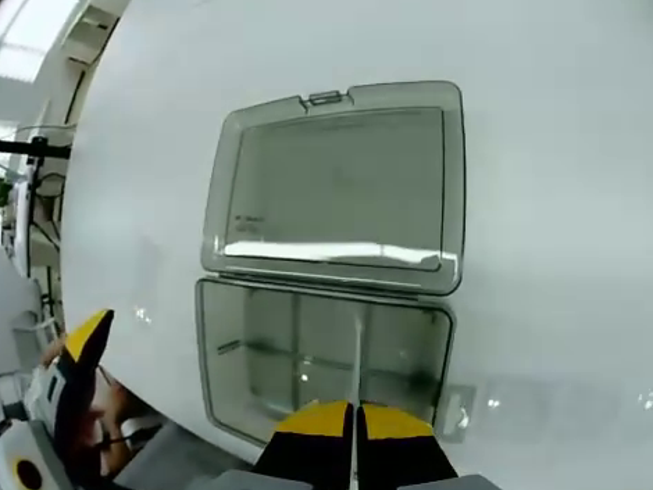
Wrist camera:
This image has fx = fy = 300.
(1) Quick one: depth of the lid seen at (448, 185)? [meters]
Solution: 0.138
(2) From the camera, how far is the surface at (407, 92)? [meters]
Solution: 0.146
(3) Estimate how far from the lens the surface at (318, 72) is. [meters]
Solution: 0.202
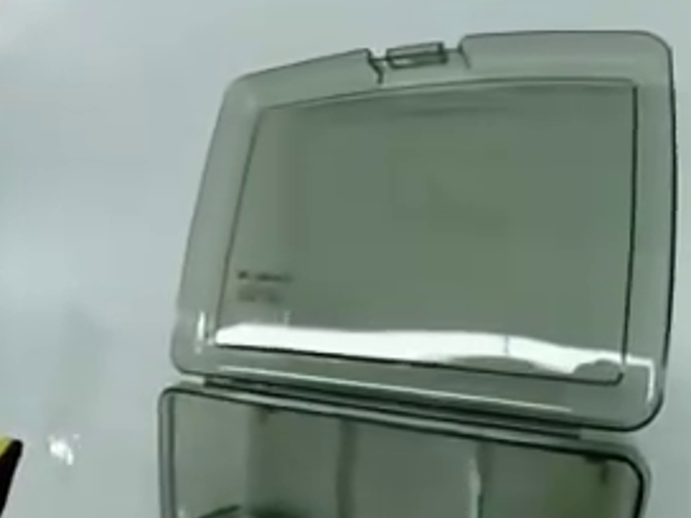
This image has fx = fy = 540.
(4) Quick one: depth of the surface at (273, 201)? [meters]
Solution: 0.195
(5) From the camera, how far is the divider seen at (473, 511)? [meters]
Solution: 0.161
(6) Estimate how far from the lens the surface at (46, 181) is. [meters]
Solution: 0.353
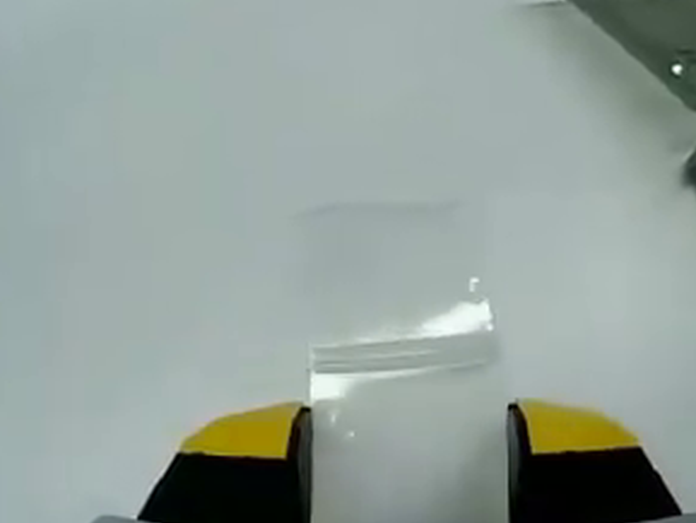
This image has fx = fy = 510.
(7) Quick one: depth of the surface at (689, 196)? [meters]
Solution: 0.170
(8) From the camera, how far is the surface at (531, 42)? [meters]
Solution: 0.209
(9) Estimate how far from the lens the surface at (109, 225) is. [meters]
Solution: 0.156
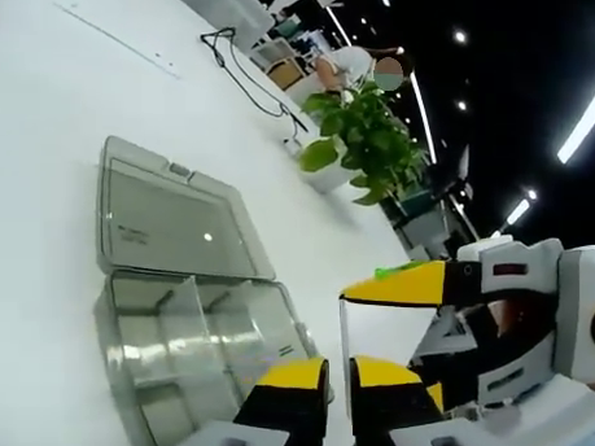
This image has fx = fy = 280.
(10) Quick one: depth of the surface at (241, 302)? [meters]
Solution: 0.227
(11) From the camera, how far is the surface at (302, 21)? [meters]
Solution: 2.908
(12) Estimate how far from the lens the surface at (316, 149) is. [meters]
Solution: 0.605
